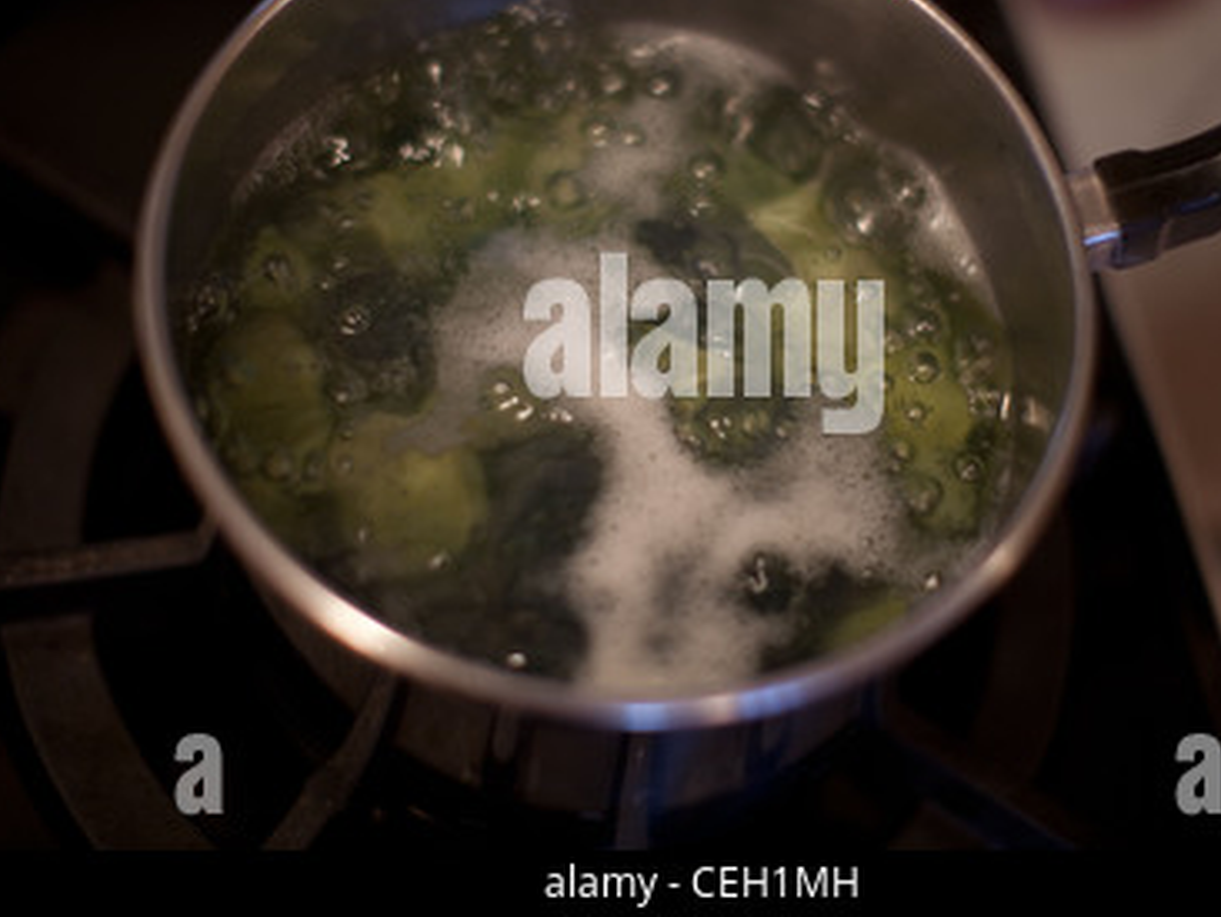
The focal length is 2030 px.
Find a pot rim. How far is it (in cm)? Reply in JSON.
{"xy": [522, 685], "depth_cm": 38.2}
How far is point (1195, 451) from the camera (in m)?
0.571
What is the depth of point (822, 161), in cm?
52.6
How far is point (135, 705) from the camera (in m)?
0.487
